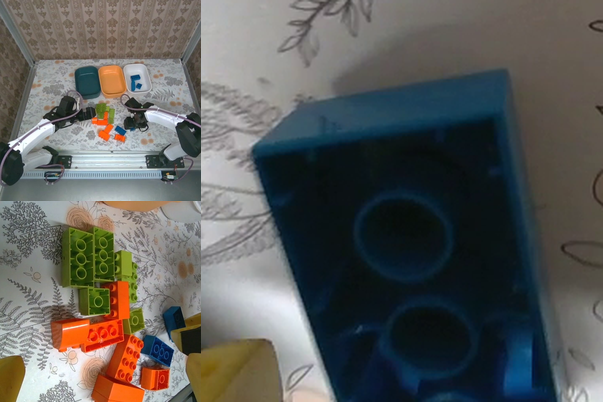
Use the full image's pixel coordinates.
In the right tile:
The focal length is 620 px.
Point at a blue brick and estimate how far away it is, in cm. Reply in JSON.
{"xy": [416, 296], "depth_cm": 8.3}
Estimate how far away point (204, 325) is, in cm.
11.5
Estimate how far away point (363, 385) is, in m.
0.091
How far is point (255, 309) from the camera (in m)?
0.112
